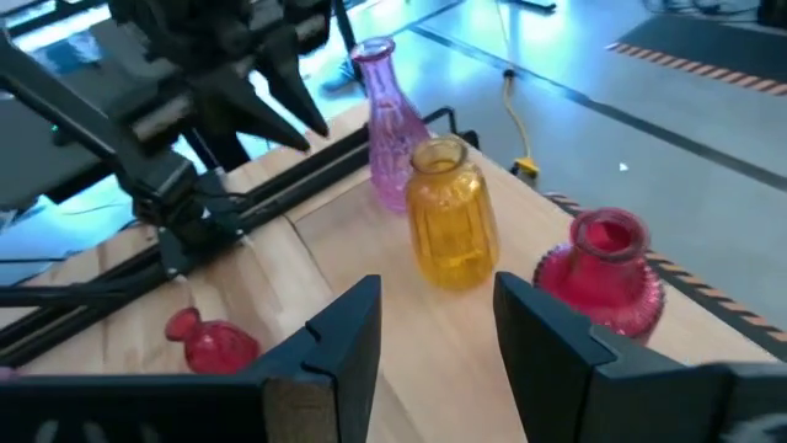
* **the pink vase at x=397, y=128 above/below tool axis (wrist cam):** Up: 1cm.
* **camera-to-red vase at x=594, y=271 distance:** 17cm.
* **forward fingertip travel left to the pink vase at x=397, y=128:** 25cm.
* **left/right shift for the amber vase at x=449, y=204:** Right: 2cm.
* **forward gap from fingertips along the tool axis to the amber vase at x=449, y=204:** 15cm.
* **the pink vase at x=397, y=128 L/R of the gripper:** Left.
